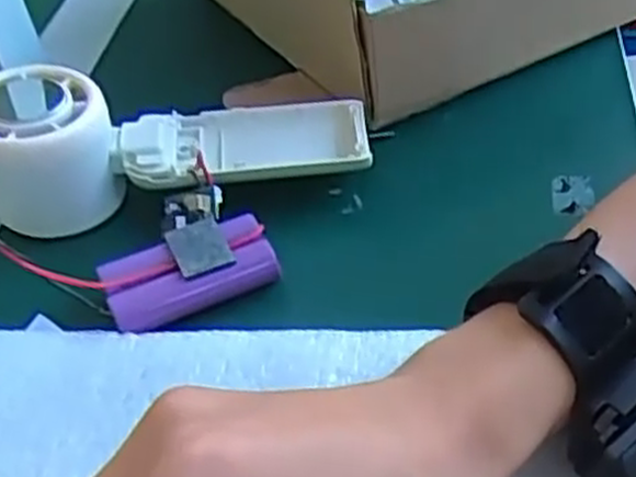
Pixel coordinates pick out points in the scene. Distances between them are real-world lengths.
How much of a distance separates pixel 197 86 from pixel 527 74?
0.823 ft

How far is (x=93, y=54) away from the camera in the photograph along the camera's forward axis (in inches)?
23.98

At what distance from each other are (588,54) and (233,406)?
36.7 centimetres

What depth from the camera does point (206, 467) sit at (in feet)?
0.636

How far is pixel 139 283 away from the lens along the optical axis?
36.3 centimetres

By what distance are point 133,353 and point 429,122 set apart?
0.643 feet

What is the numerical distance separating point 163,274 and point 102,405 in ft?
0.196

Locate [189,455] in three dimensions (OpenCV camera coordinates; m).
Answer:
(-0.027, 0.047, 0.195)

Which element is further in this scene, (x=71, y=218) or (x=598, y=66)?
(x=598, y=66)

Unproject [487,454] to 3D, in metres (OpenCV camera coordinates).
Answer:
(0.046, 0.059, 0.226)

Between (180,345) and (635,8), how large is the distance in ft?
1.059

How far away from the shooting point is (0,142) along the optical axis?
37.9 cm

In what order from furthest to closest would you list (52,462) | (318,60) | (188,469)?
(318,60) → (52,462) → (188,469)

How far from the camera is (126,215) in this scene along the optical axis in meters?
0.417

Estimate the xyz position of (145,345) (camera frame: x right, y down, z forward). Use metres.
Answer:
(-0.062, 0.041, 0.345)

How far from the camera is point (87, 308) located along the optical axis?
1.169 feet

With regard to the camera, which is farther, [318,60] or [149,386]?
[318,60]

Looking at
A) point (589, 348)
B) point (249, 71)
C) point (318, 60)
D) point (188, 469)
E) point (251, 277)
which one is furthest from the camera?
point (249, 71)

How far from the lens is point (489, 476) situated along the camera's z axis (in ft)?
0.738

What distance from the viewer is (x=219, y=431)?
0.662 feet

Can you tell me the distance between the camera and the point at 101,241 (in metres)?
0.414

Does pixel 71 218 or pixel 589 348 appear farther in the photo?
pixel 71 218

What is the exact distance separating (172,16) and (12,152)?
0.238 meters
